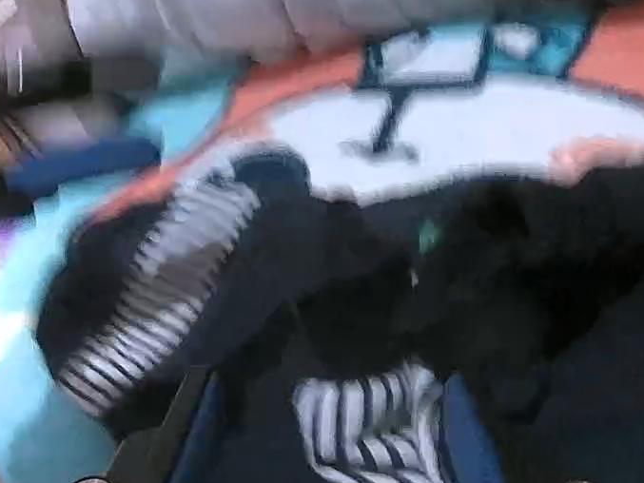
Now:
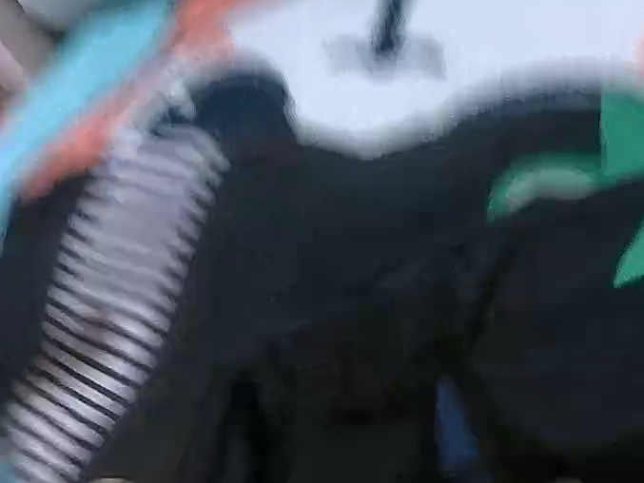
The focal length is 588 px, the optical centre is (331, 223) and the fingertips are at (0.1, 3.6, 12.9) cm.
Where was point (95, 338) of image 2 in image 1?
[150, 310]
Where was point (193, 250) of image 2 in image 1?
[230, 257]
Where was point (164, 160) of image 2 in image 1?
[213, 198]
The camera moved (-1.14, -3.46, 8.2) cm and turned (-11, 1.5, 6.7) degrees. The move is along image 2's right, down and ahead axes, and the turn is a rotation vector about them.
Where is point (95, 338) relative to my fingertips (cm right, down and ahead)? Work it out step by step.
Same point in image 1: (150, 310)
Lens distortion: large, but it has little effect on this depth
Without the rotation = (150, 310) rotated by (11, -1.5, -6.7) degrees = (140, 218)
Shift in y = 218 − 338 = -120 px
Pixels from centre = 218 − 223 = -5 px
Depth = (focal length × move down − pixels from centre × move ahead) / shift = (588 × (-3.46) − (-5) × 8.2) / (-120) = (-2034.48 − (-41)) / (-120) = -1993.48 / (-120) = 16.6 cm
Right of the camera ≈ -7.2 cm
Down from the camera ≈ 3.5 cm
Offset = (right, down, depth) − fingertips = (-7.2, 3.5, 16.6) − (0.1, 3.6, 12.9) = (-7.3, -0.1, 3.7) cm
If I closed now, would that point be between the fingertips? no
